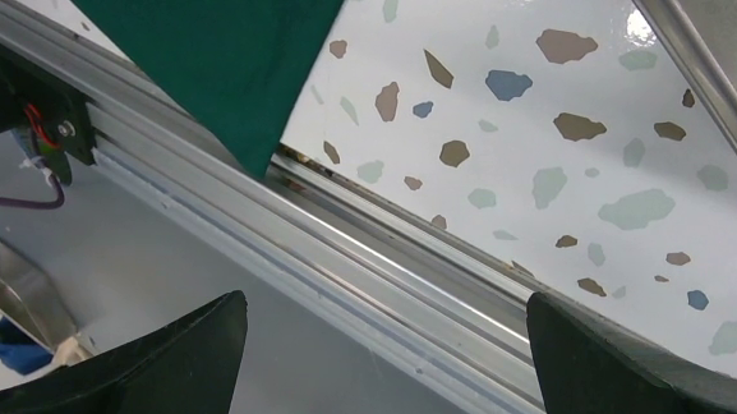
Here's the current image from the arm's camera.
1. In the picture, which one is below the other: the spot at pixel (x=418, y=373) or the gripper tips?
the spot at pixel (x=418, y=373)
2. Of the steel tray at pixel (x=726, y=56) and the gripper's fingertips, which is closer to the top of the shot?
the steel tray at pixel (x=726, y=56)
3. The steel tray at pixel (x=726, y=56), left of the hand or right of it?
right
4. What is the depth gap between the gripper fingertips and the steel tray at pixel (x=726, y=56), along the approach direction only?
approximately 2.4 inches
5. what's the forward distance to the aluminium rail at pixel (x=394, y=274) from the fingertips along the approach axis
approximately 3.8 inches
